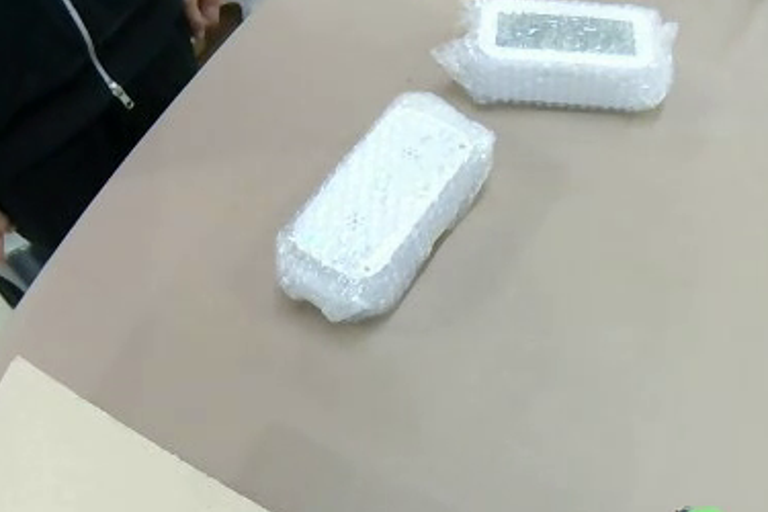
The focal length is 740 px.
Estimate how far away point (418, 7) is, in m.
0.624
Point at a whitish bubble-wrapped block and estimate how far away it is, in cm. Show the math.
Pixel: (351, 252)
Opposite edges: (334, 172), (433, 245)
Size in pixels = sqrt((433 - 334)**2 + (245 - 172)**2) = 123 px
True size ~ 8.4 cm
Distance = focal length * true size / size in pixels = 740 * 8.4 / 123 = 50.5 cm
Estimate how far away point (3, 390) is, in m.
0.379
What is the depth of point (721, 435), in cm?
46.2
